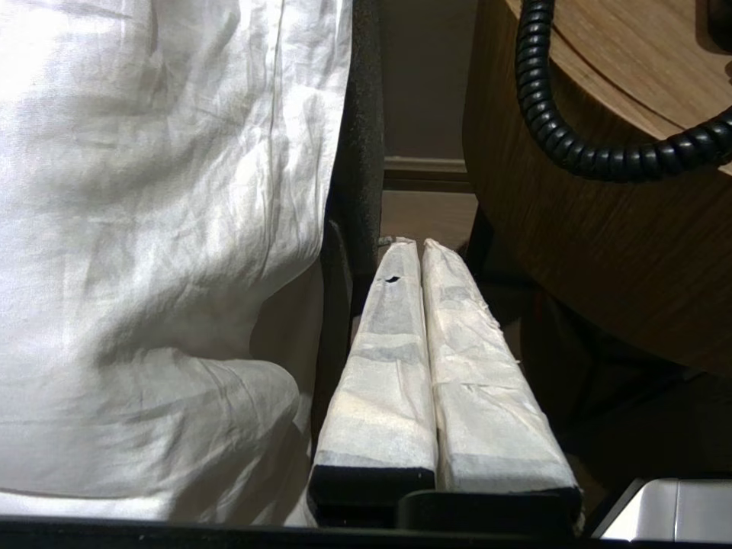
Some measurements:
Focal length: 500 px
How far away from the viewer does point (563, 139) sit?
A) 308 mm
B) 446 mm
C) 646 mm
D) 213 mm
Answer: D) 213 mm
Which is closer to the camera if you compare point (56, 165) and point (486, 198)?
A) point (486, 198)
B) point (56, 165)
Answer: B) point (56, 165)
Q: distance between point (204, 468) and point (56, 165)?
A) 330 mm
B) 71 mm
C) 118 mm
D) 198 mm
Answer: C) 118 mm
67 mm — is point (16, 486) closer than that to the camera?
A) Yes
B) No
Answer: B) No
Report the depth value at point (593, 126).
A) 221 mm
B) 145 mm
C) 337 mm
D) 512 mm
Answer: A) 221 mm
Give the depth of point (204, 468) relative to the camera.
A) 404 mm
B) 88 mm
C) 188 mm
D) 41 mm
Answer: C) 188 mm
